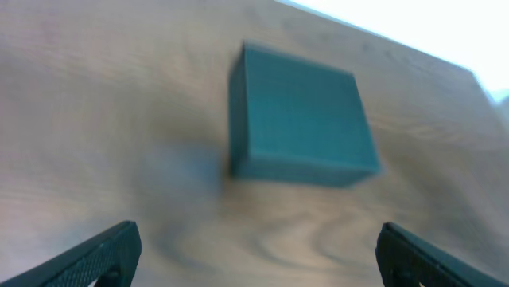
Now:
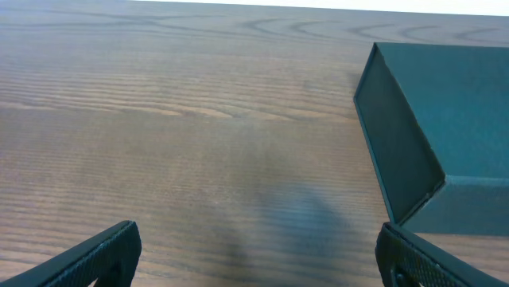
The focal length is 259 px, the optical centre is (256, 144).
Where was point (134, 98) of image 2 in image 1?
[10, 43]
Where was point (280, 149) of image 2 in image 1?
[160, 115]
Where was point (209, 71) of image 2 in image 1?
[101, 27]
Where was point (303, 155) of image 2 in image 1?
[178, 121]
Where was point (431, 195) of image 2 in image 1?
[245, 161]
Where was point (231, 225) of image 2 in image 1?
[113, 172]
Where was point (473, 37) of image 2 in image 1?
[332, 38]
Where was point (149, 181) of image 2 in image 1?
[36, 133]
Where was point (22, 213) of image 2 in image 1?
out of view
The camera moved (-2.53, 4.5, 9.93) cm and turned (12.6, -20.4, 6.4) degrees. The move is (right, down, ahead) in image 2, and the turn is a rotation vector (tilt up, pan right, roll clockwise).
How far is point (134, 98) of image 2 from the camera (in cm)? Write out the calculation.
In image 1: (10, 43)
Lens distortion: small
Without the rotation = (10, 43) rotated by (-12.6, 20.4, -6.4) degrees = (147, 135)
Shift in y = 135 − 98 = 37 px
Pixels from centre = 135 − 144 = -9 px
Depth = (focal length × move down − pixels from centre × move ahead) ÷ shift = (259 × 4.5 − (-9) × 9.93) ÷ 37 = (1165.5 − (-89.37)) ÷ 37 = 1254.87 ÷ 37 = 33.9 cm
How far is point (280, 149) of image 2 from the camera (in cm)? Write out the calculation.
In image 1: (160, 115)
Lens distortion: small
Without the rotation = (160, 115) rotated by (-12.6, 20.4, -6.4) degrees = (257, 178)
Shift in y = 178 − 149 = 29 px
Pixels from centre = 178 − 144 = 34 px
Depth = (focal length × move down − pixels from centre × move ahead) ÷ shift = (259 × 4.5 − 34 × 9.93) ÷ 29 = (1165.5 − 337.62) ÷ 29 = 827.88 ÷ 29 = 28.5 cm
